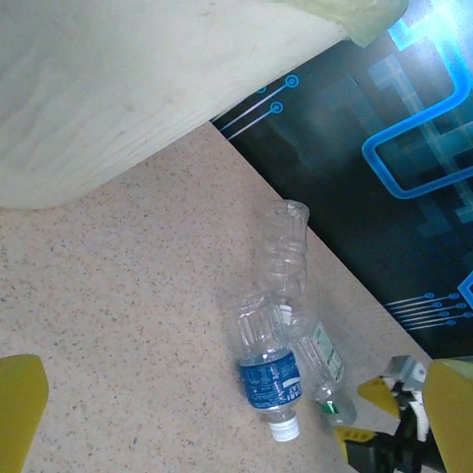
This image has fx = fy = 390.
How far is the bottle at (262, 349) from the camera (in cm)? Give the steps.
Physical span ≈ 16.0 cm
Endpoints: (248, 296), (287, 440)
Span in pixels = sqrt((287 - 248)^2 + (440 - 296)^2) = 149 px
Depth = focal length * physical span / span in pixels = 390 * 16.0 / 149 = 41.9 cm
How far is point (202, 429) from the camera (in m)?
0.383
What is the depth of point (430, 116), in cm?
48.4
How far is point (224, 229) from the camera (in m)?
0.499
